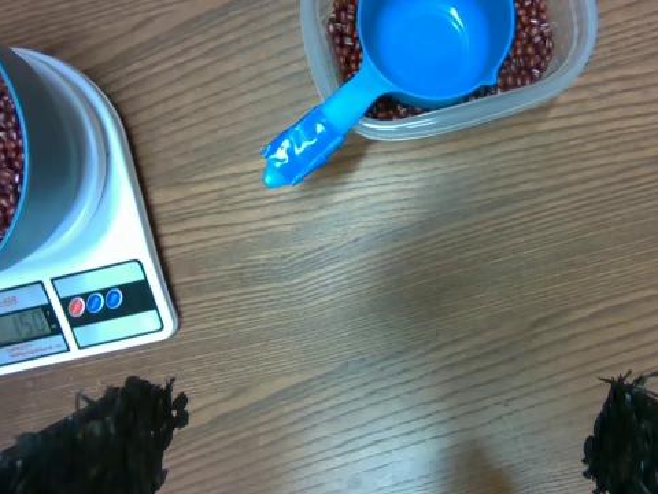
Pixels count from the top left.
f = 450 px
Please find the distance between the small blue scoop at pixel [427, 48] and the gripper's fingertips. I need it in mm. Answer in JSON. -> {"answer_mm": 232}
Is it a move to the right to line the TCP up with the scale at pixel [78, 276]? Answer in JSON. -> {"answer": false}
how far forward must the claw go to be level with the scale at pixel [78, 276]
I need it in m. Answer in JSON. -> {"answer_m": 0.202}
